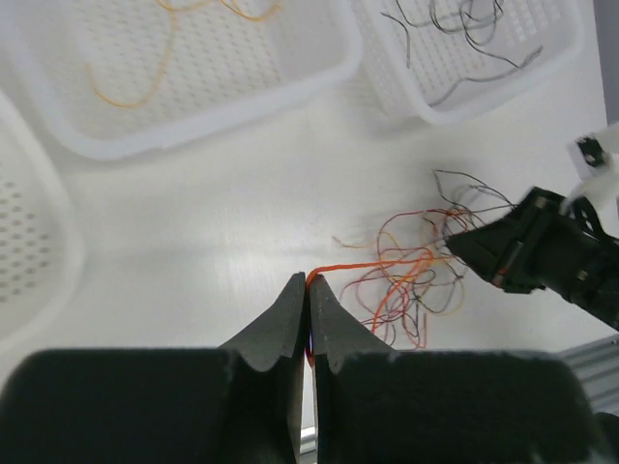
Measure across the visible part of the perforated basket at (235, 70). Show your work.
Actual span ~ 24.2 cm
Edges: (23, 79), (343, 79)
Apparent span = 343 - 23 = 320 px
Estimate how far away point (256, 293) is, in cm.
40.7
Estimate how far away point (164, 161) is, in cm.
38.3
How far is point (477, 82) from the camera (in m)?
0.487
